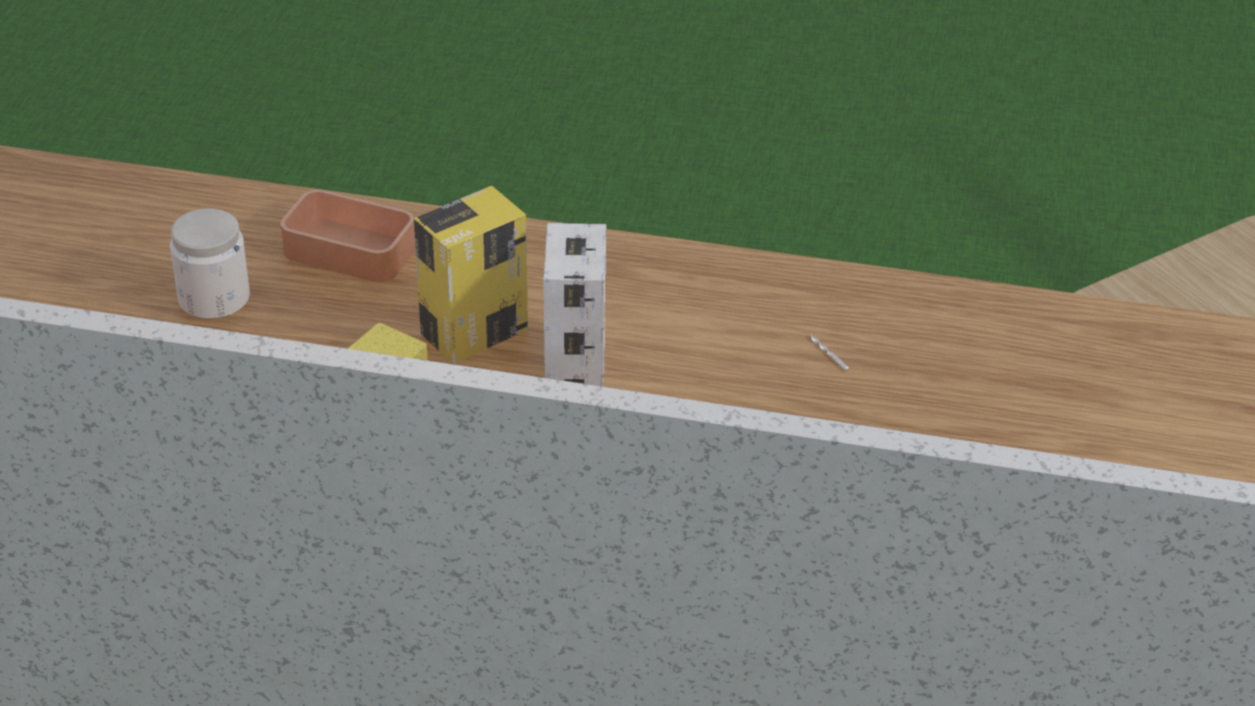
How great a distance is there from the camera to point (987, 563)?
1.530 m

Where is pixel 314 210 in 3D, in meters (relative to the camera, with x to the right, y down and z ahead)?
(-0.358, -0.162, 2.530)

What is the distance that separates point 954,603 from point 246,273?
109.2cm

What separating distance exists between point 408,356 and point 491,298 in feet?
0.359

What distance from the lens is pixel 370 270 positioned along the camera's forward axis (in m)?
2.447

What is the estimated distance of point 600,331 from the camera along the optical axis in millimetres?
2260

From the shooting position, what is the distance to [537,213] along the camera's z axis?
4070 millimetres

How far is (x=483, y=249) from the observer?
7.493ft

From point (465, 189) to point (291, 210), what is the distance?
1645mm

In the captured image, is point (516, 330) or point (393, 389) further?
point (516, 330)

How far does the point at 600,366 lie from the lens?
7.513 ft

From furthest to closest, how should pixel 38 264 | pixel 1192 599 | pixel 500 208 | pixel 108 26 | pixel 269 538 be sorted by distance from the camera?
pixel 108 26 → pixel 38 264 → pixel 500 208 → pixel 269 538 → pixel 1192 599

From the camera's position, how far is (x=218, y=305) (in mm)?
2386

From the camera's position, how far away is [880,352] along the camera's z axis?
2.376 meters

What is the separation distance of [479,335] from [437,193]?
1794mm

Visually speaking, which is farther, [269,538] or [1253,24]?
[1253,24]

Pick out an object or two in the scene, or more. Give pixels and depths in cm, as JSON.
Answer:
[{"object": "box", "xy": [575, 303], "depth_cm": 223.6}]

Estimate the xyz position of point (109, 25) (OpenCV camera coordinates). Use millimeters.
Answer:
(-1061, -672, 4544)
